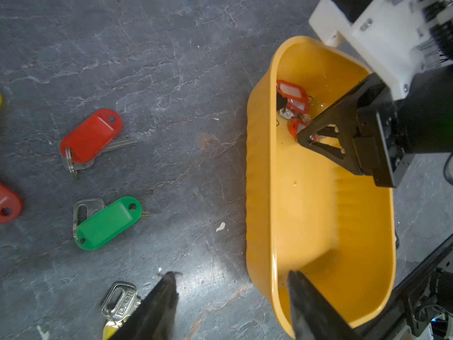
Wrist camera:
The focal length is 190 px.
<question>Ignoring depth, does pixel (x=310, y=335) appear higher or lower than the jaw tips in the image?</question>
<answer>lower</answer>
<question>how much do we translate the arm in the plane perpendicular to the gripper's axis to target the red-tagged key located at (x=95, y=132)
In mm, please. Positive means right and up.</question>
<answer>-109, 46</answer>
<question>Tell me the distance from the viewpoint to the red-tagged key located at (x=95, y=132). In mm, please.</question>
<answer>151</answer>
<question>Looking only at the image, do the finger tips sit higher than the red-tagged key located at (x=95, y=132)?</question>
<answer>no</answer>
